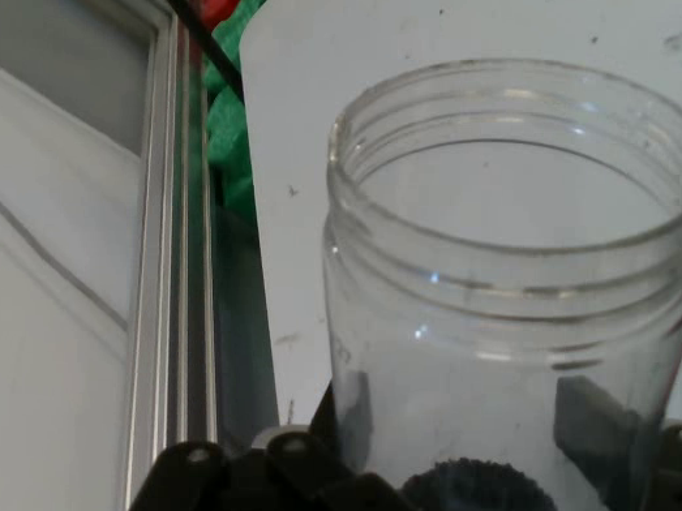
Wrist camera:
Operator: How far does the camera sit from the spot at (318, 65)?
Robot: 63.2 cm.
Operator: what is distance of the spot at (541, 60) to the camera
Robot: 42.0 cm.
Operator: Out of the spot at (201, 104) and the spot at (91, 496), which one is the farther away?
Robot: The spot at (201, 104).
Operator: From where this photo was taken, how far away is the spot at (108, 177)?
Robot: 83.8 cm.
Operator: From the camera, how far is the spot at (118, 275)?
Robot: 75.3 cm.
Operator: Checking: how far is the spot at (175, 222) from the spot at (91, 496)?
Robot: 26.3 cm.
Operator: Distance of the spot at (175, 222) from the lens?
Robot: 73.8 cm.
